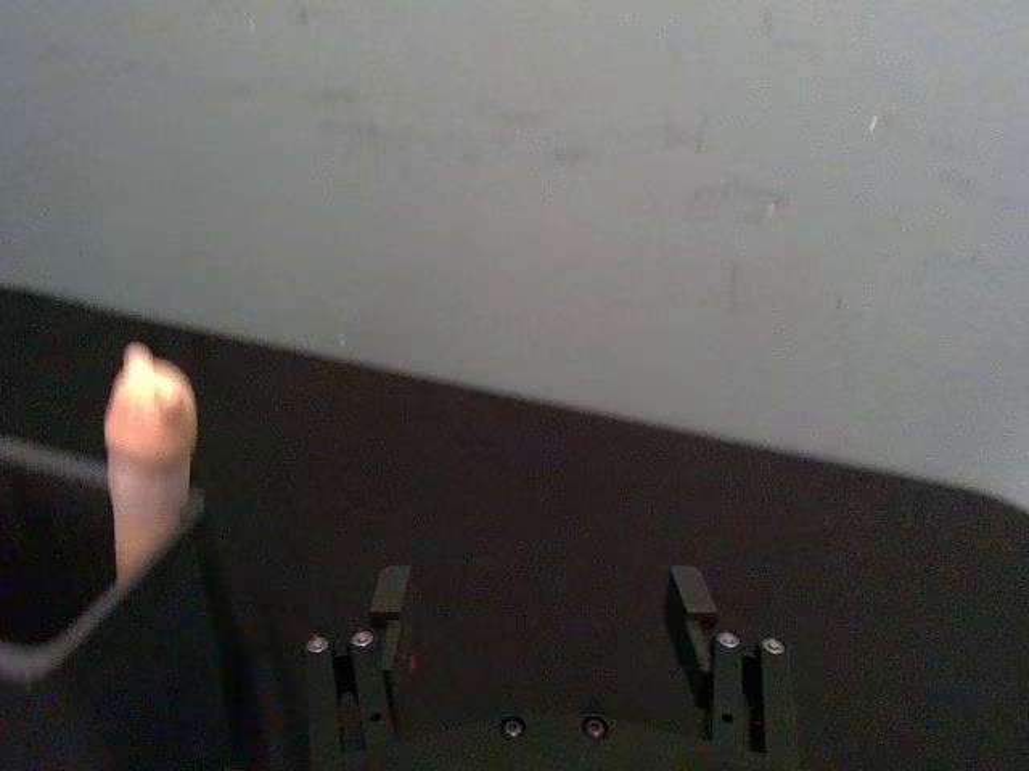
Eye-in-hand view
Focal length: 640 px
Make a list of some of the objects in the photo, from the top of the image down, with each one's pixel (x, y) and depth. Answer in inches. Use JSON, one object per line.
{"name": "beige rounded object", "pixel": [150, 421], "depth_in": 5.0}
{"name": "black plastic bin", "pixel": [97, 672], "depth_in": 4.7}

